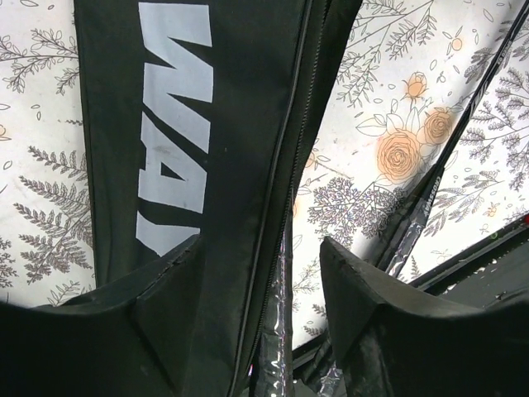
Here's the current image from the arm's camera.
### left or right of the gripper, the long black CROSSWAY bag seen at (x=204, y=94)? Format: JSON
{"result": "left"}

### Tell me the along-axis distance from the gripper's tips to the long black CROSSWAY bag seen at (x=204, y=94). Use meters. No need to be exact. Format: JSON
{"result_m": 0.10}

